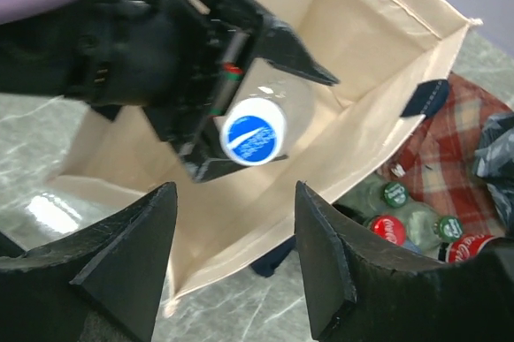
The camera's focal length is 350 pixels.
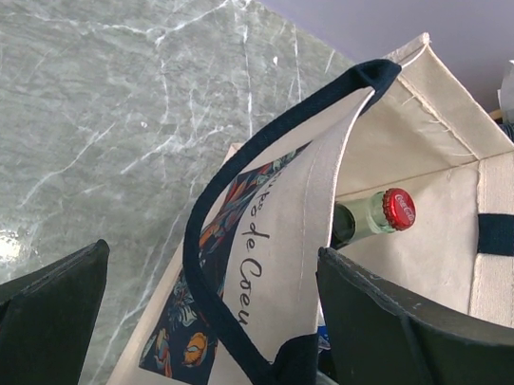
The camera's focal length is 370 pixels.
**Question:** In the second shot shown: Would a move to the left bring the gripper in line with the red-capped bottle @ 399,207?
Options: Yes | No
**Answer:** No

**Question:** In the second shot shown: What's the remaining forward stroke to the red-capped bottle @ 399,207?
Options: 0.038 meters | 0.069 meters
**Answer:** 0.069 meters

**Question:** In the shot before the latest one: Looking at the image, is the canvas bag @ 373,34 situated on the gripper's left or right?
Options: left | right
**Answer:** right

